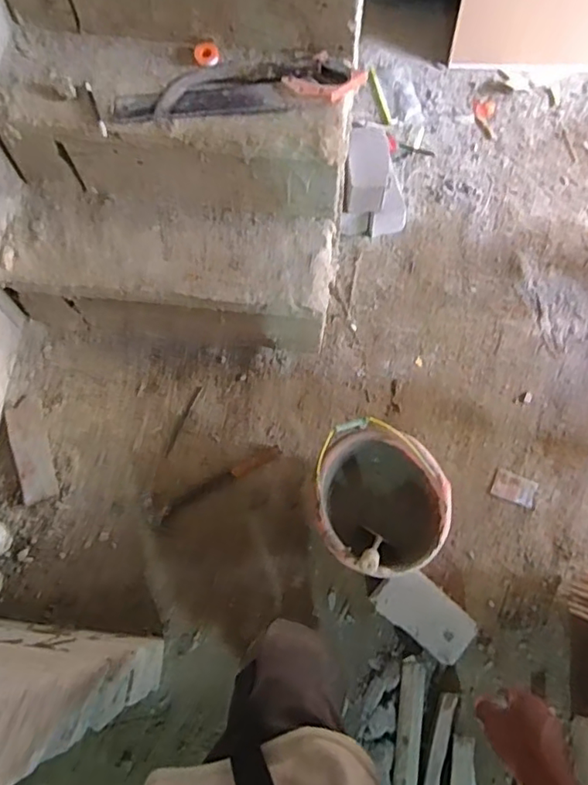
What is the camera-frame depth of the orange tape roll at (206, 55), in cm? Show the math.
Opposite edges: (193, 54), (220, 54)
True span across the view ≈ 5.8 cm
Span in the image = 220 − 193 = 27 px
Focal length ≈ 560 px
Distance = focal length × true span / span in the image = 560 × 5.8 / 27 = 120.3 cm
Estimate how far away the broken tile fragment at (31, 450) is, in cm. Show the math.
Opposite edges: (22, 396), (44, 500)
True span across the view ≈ 25.8 cm
Span in the image = √((44 − 22)² + (500 − 396)²) = 106 px
Distance = focal length × true span / span in the image = 560 × 25.8 / 106 = 136.3 cm
